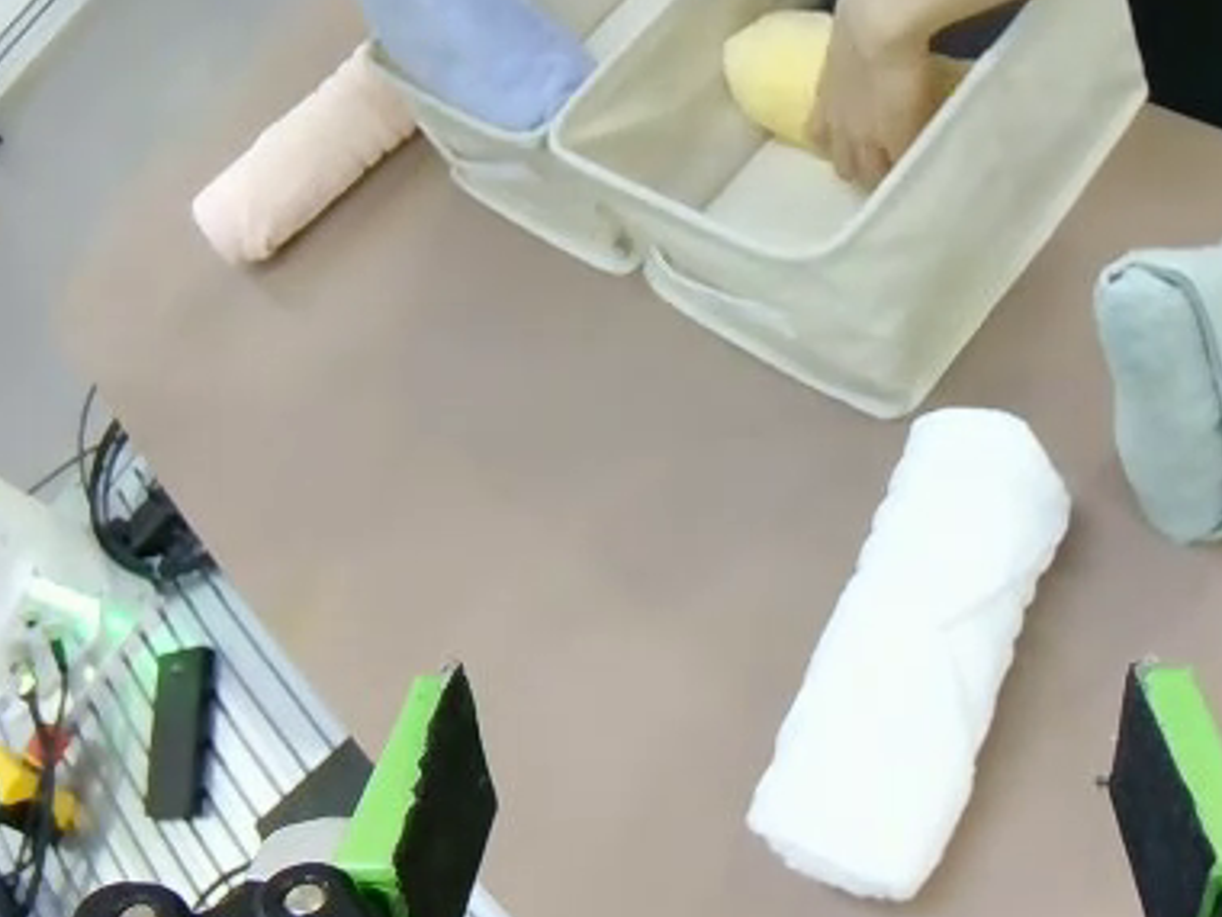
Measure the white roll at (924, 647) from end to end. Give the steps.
Real size ~ 21.9 cm
Endpoints: (824, 879), (1022, 422)
Size in the image = sqrt((1022 - 824)**2 + (879 - 422)**2) = 498 px
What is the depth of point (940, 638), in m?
0.485
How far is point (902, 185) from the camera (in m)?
0.528
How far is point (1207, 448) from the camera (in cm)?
46.2
